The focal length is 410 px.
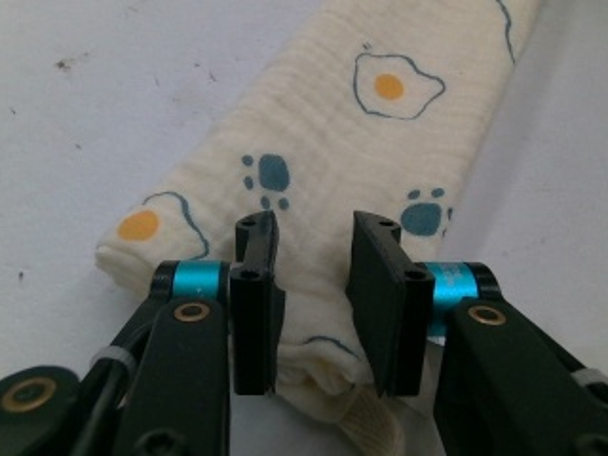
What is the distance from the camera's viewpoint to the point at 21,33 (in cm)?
16.2

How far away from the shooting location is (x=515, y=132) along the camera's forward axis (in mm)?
152

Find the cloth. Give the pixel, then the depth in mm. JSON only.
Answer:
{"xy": [318, 181], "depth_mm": 124}

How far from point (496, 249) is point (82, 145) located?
13.8cm

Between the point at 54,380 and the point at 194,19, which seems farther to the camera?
the point at 194,19

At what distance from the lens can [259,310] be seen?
0.238 ft

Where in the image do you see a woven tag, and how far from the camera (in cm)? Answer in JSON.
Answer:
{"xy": [365, 428], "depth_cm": 8.5}

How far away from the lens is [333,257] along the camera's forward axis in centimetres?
10.5

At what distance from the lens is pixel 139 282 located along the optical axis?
0.092 metres

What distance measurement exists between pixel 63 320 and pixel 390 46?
0.509 feet

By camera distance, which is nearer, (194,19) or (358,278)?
(358,278)

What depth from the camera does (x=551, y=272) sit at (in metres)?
0.125

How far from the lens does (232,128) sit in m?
0.123

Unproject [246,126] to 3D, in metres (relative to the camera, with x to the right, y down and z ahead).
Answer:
(-0.018, -0.031, 0.125)

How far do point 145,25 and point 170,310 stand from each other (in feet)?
0.484

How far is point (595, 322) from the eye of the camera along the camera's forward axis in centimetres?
11.9

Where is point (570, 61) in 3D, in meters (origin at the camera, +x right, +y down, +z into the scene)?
(0.107, -0.067, 0.173)

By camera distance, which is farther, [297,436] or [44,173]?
[44,173]

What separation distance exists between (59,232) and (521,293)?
5.38 inches
